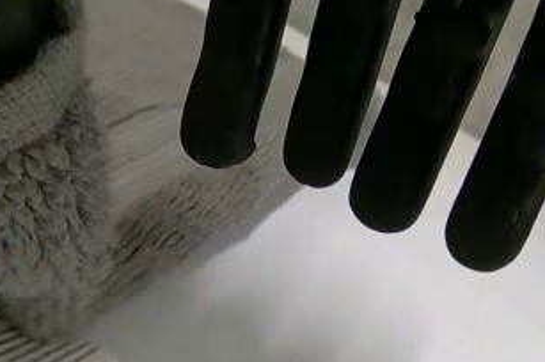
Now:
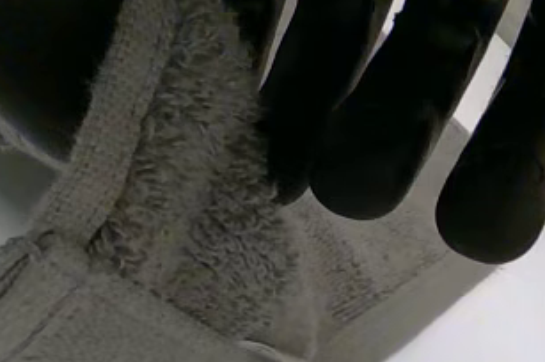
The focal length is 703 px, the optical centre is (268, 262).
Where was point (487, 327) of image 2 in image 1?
[464, 308]
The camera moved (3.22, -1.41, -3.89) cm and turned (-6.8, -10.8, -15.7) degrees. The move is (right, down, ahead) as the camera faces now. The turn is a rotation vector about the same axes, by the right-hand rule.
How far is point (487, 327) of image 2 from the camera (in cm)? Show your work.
In image 1: (464, 308)
Lens distortion: small
Without the rotation = (464, 308) rotated by (6.8, 10.8, 15.7) degrees = (603, 299)
Parallax in x = 603 - 487 = 116 px
Pixels from centre = 603 - 268 = 335 px
Depth = (focal length · move right - pixels from centre · move ahead) / parallax = (703 · 3.22 - 335 · (-3.89)) / 116 = (2263.66 - (-1303.15)) / 116 = 3566.81 / 116 = 30.7 cm
